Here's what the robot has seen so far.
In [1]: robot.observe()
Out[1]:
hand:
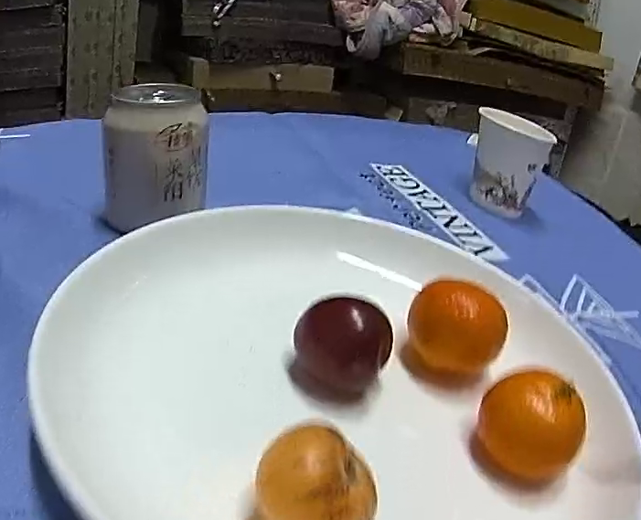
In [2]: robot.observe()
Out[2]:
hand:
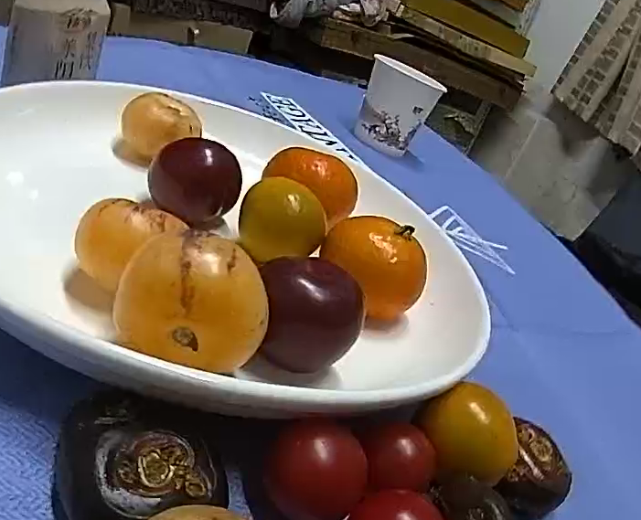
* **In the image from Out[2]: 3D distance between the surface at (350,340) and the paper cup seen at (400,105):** 37.4 centimeters
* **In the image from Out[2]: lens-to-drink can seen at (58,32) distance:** 30.6 centimeters
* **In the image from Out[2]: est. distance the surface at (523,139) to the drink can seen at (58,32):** 167.7 centimeters
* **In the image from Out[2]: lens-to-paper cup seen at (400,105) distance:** 50.9 centimeters
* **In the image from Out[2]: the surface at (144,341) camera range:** 14.4 centimeters
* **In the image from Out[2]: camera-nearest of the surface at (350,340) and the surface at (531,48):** The surface at (350,340)
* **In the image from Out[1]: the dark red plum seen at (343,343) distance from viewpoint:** 21.9 centimeters
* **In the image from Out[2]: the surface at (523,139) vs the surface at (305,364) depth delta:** 156.7 centimeters
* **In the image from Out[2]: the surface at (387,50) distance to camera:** 143.3 centimeters
